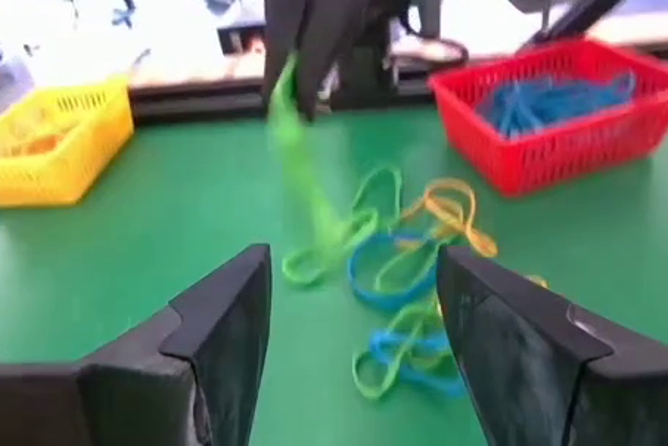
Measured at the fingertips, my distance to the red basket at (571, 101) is 32.2 cm.
